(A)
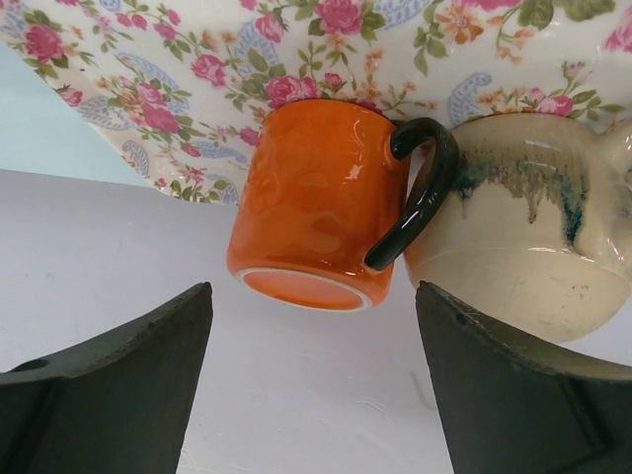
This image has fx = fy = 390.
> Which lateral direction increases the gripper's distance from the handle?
Left.
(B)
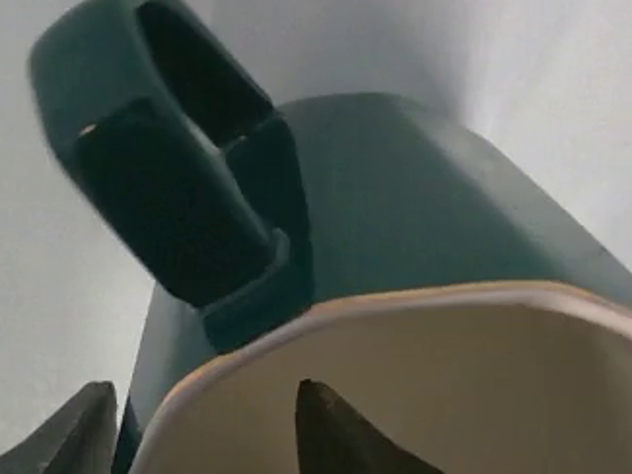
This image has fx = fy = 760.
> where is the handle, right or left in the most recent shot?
Left.
